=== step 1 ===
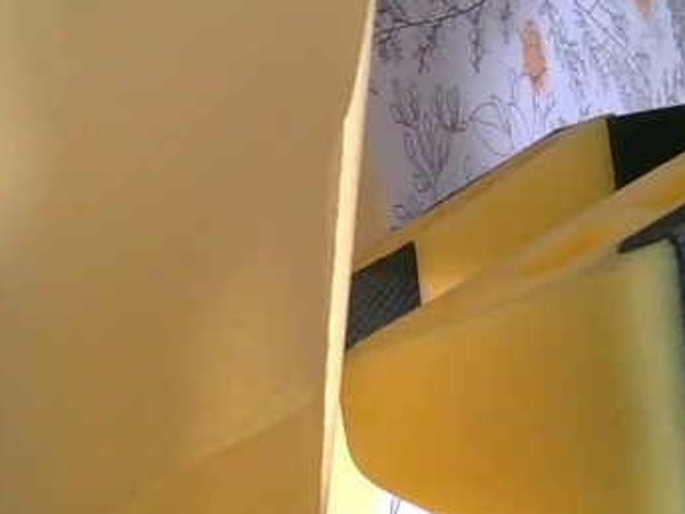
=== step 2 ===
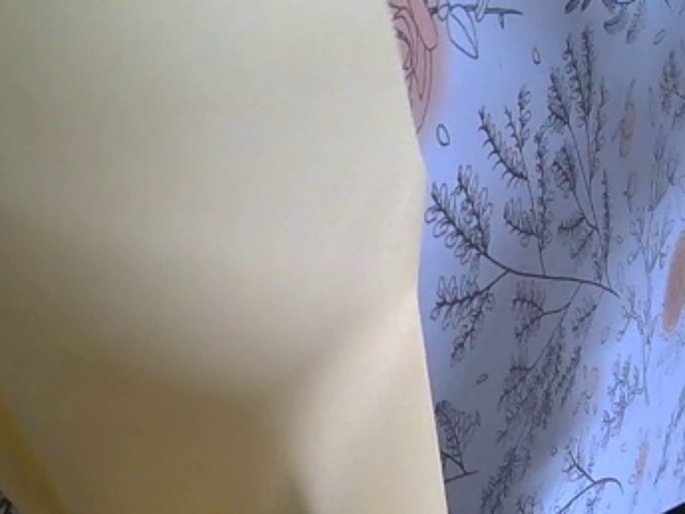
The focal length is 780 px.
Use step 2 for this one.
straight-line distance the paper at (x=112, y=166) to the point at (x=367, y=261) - 4.4 centimetres
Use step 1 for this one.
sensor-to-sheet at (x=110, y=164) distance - 10.2 centimetres
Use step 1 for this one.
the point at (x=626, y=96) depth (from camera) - 33.8 centimetres
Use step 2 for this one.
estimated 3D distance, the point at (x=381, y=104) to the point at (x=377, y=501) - 5.5 centimetres
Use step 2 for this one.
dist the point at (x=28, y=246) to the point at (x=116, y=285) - 0.9 centimetres
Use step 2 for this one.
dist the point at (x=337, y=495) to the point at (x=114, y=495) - 3.6 centimetres
